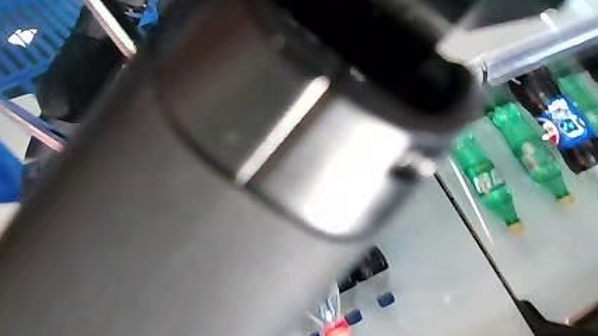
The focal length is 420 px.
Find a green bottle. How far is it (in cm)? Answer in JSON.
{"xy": [475, 163], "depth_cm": 81.1}
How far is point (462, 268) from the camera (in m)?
0.762
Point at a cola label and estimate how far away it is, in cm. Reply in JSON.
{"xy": [566, 128], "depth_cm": 62.5}
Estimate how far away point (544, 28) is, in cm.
66.7
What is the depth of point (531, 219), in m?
0.806
